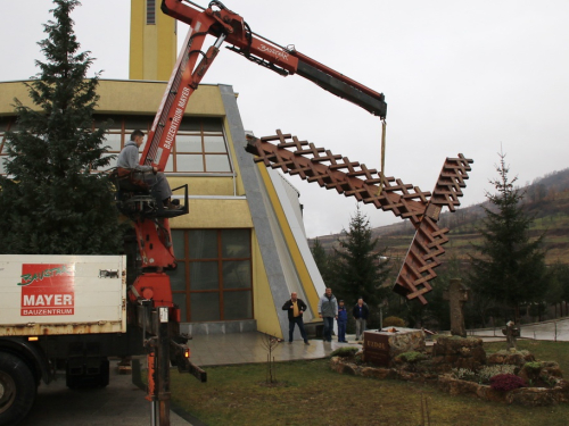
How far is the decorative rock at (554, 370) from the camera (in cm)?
904.7
